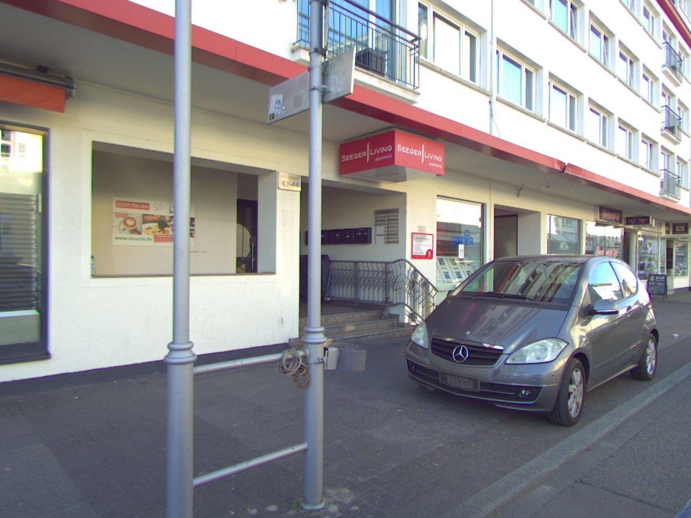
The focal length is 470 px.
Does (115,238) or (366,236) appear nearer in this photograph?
(115,238)

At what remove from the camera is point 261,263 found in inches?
286

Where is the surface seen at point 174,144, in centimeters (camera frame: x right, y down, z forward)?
(-217, -140, 586)

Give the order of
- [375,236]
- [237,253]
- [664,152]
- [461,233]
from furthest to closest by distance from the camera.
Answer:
[664,152] > [461,233] > [375,236] > [237,253]

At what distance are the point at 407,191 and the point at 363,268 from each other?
179cm

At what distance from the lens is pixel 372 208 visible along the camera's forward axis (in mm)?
9741

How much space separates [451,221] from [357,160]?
29.6 feet

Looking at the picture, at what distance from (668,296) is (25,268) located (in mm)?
22621

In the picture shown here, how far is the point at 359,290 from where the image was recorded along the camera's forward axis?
9936 mm

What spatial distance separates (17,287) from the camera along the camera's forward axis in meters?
4.90

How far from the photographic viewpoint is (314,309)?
8918 mm

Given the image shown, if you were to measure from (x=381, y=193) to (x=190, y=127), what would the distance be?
7.48 metres

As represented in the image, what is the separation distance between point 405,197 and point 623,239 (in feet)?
43.0

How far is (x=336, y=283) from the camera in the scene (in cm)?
1042

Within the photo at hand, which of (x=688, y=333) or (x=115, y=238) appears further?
(x=688, y=333)

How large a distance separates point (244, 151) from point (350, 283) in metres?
4.54

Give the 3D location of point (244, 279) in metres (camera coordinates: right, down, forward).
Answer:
(-1.44, 0.28, 6.59)

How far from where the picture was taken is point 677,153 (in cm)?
2344

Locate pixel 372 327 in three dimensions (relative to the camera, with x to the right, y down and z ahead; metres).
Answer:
(0.51, 1.23, 8.71)

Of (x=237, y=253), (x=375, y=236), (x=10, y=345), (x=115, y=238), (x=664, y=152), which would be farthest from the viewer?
(x=664, y=152)

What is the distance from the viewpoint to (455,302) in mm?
5262

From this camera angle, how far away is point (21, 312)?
4.90m

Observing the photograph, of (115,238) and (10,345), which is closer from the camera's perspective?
(10,345)
